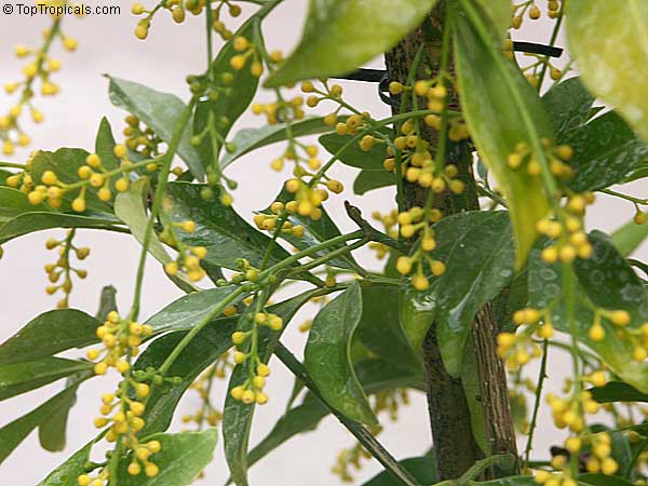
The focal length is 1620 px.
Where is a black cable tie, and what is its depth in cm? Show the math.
Pixel: (386, 79)
Endpoints: (332, 77), (561, 49)
Apparent size = √((561 − 332)² + (77 − 49)²) = 231 px
Actual size ≈ 9.7 cm
Distance = focal length × actual size / apparent size = 1620 × 9.7 / 231 = 68.0 cm
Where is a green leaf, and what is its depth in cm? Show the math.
Pixel: (316, 412)
Endpoints: (247, 455), (412, 370)
Apparent size = √((412 − 247)² + (455 − 370)²) = 186 px
Actual size ≈ 9.8 cm
Distance = focal length × actual size / apparent size = 1620 × 9.8 / 186 = 85.4 cm
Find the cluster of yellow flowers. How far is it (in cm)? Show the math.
Pixel: (85, 180)
Endpoints: (10, 186), (157, 165)
Apparent size = √((157 − 10)² + (186 − 165)²) = 148 px
Actual size ≈ 5.4 cm
Distance = focal length × actual size / apparent size = 1620 × 5.4 / 148 = 59.1 cm
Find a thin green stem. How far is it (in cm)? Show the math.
Pixel: (536, 405)
Endpoints: (525, 470), (547, 340)
Apparent size = √((547 − 525)² + (470 − 340)²) = 132 px
Actual size ≈ 5.4 cm
Distance = focal length × actual size / apparent size = 1620 × 5.4 / 132 = 66.3 cm
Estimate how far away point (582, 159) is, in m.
0.59
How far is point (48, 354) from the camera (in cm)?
71.1
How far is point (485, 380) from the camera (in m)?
0.66
